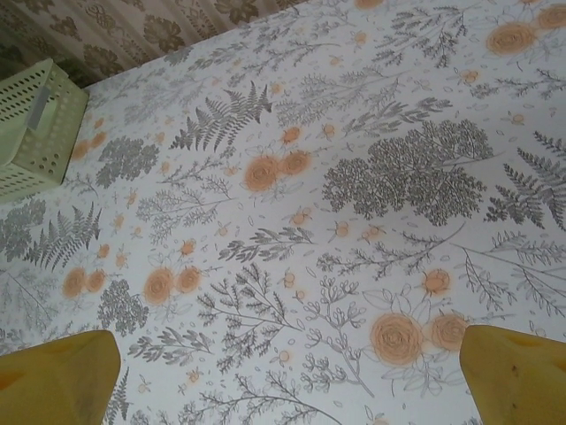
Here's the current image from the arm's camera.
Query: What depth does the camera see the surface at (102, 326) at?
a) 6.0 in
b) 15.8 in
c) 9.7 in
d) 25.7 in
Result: b) 15.8 in
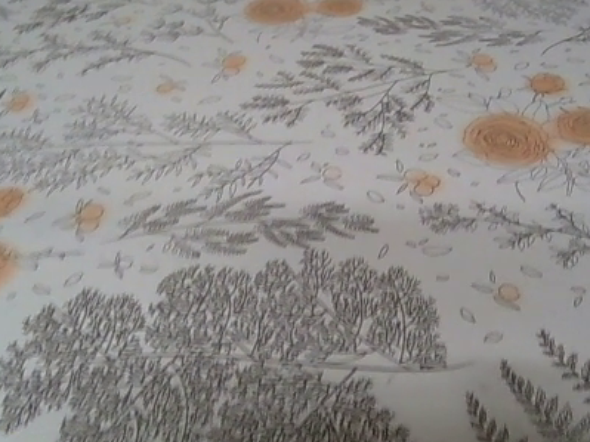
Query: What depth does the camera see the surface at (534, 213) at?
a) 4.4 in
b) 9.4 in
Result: b) 9.4 in
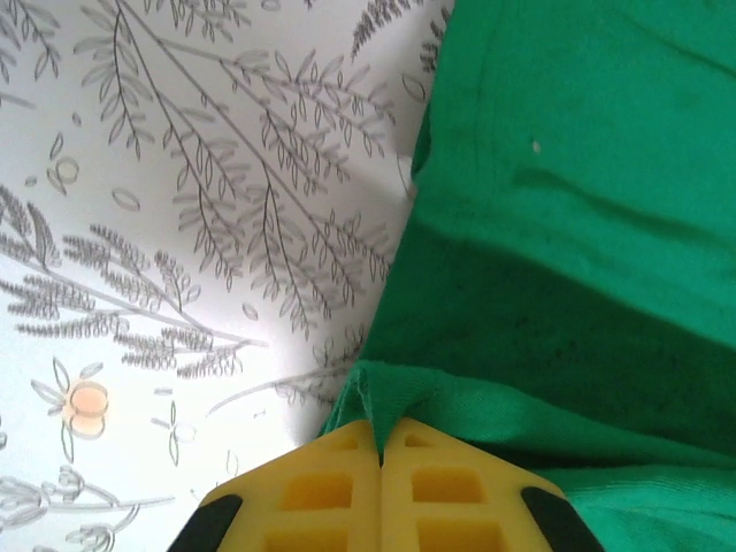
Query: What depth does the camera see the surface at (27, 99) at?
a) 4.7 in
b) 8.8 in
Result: a) 4.7 in
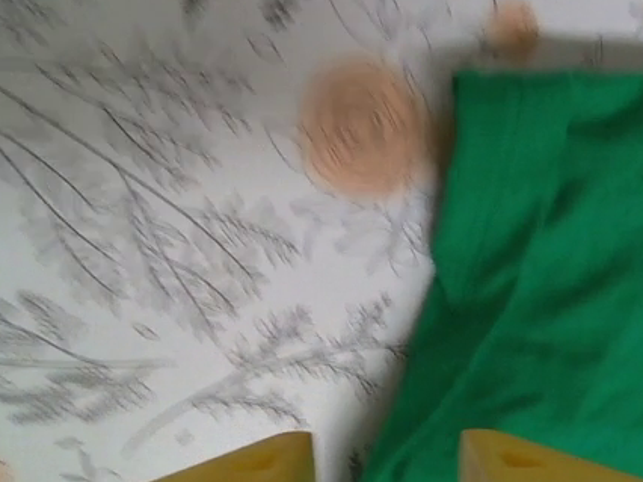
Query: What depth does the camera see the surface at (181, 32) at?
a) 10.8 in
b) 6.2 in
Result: b) 6.2 in
